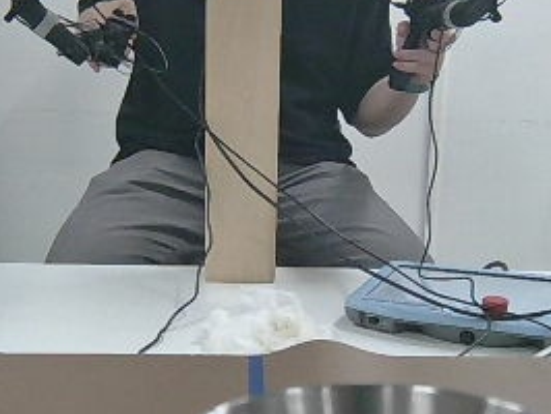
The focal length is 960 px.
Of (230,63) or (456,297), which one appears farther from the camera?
(230,63)

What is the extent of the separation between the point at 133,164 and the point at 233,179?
387 mm

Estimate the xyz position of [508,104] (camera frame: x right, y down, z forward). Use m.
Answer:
(0.624, -0.273, 2.594)

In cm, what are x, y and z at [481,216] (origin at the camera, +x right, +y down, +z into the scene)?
(56.7, 2.6, 264.5)

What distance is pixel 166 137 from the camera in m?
1.650

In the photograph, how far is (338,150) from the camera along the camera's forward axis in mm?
1715

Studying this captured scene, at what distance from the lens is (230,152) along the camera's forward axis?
1260 mm

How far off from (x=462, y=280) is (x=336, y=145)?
1.864 feet

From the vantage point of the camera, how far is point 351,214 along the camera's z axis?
153.4 centimetres

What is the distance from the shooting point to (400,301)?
110.0 centimetres

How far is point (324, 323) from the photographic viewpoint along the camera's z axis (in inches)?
43.77

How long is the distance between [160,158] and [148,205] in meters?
0.126

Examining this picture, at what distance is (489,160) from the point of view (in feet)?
8.585

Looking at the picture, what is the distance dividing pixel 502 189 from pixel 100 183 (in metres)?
1.405

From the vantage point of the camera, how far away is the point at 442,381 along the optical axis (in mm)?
630

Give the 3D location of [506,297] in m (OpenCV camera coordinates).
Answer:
(0.272, 0.106, 1.126)

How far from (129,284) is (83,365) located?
614mm

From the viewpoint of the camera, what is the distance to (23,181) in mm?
2540

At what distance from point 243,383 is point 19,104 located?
6.635 ft

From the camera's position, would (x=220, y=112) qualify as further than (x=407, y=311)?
Yes
